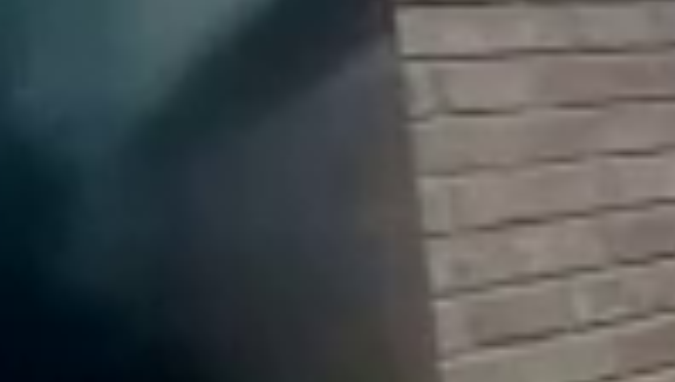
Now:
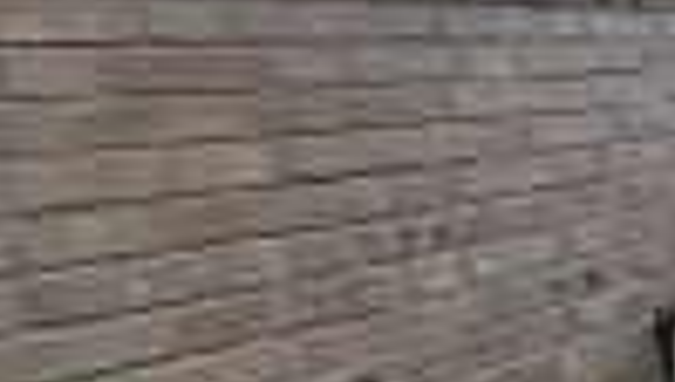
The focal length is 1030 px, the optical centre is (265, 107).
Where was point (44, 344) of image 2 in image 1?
[492, 363]
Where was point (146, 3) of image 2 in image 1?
[578, 9]
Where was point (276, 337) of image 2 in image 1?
out of view
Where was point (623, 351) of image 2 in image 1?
out of view
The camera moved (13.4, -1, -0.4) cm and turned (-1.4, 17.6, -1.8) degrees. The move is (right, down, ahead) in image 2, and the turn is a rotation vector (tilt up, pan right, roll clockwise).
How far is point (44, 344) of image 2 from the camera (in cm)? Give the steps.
Match in image 1: (492, 363)
Lens distortion: too large to triangulate
Depth by eye ≈ 103.7 cm
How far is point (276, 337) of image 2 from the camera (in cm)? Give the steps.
Match in image 1: out of view, so can't triangulate
Depth by eye ≈ 121.4 cm
